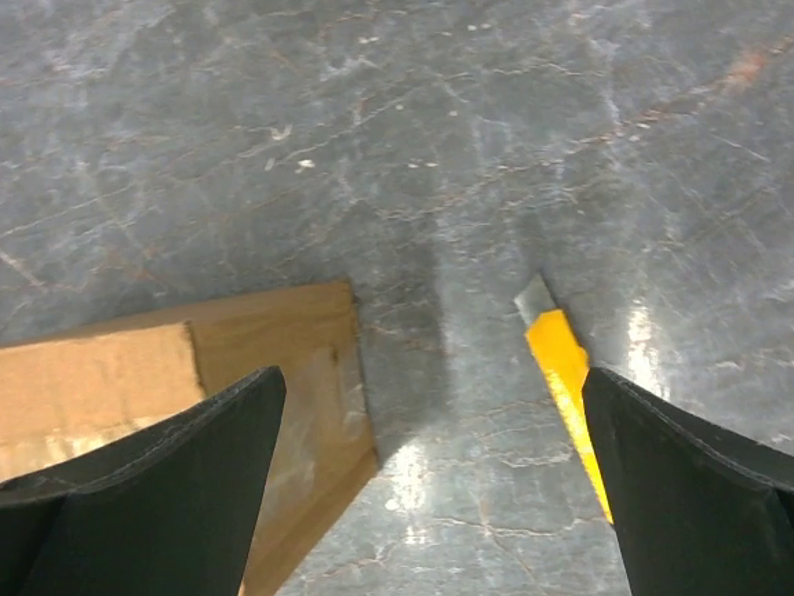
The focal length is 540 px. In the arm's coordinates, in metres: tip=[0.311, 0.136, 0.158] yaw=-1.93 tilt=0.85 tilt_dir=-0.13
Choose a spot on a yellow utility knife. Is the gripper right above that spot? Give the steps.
Yellow utility knife: at (558, 355)
Where the gripper would land: (503, 332)
Offset right in the picture ≈ 0.029 m
Offset up in the picture ≈ -0.010 m
Picture right, in the arm's axes = (cos(yaw), sin(yaw)) = (cos(-1.93), sin(-1.93)) = (-0.352, -0.936)
Picture up, in the arm's axes = (-sin(yaw), cos(yaw)) = (0.936, -0.352)
Move = offset right × picture right + offset up × picture up = 0.029 × (-0.352, -0.936) + (-0.010) × (0.936, -0.352) = (-0.020, -0.024) m
Target = tip + move = (0.311, 0.136) + (-0.020, -0.024) = (0.291, 0.112) m
Length of the move = √((-0.020)² + (-0.024)²) = 0.031 m
Lined up (within 0.02 m)? 0.031 ≥ 0.02, so no
